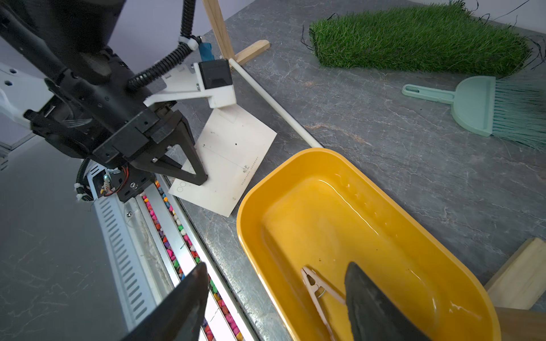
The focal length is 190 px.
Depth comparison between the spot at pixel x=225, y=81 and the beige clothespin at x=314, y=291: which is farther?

the beige clothespin at x=314, y=291

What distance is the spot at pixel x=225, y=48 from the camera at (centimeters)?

43.8 centimeters

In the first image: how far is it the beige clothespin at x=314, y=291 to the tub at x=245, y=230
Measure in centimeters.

10.9 centimeters

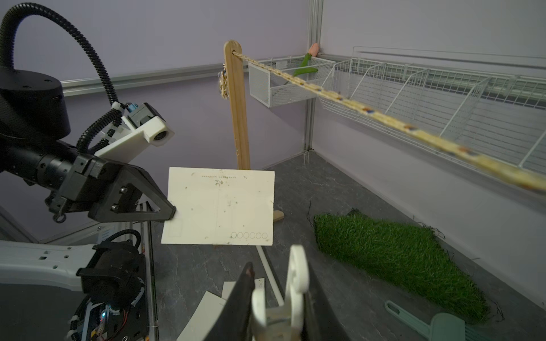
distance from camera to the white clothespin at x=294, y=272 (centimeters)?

8.0 centimeters

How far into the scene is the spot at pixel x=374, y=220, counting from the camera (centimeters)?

53.3 centimeters

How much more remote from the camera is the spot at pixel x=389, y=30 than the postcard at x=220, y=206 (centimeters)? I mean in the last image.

27.3 centimeters

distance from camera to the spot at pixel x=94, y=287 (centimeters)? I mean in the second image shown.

34.4 centimeters

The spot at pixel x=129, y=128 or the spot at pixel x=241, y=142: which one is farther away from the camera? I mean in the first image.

the spot at pixel x=241, y=142

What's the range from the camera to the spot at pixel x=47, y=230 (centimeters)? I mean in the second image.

56.7 centimeters

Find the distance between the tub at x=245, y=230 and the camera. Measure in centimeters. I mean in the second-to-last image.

24.1 centimeters

